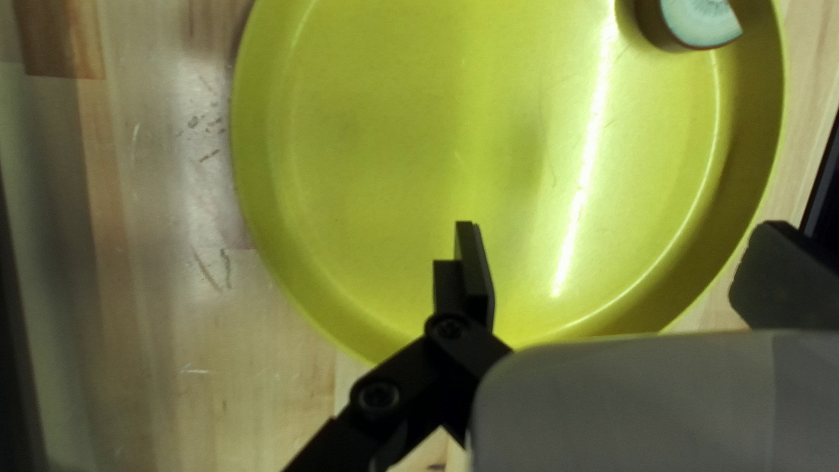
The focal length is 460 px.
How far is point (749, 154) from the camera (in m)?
0.229
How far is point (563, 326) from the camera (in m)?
0.264
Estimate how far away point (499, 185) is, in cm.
23.6
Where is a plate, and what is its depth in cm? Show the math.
Location: (375, 132)
Edges: (235, 182), (765, 182)
Size in the image = 765 - 235 = 530 px
Physical size ≈ 25.0 cm
Distance = focal length * physical size / size in the image = 460 * 25.0 / 530 = 21.7 cm
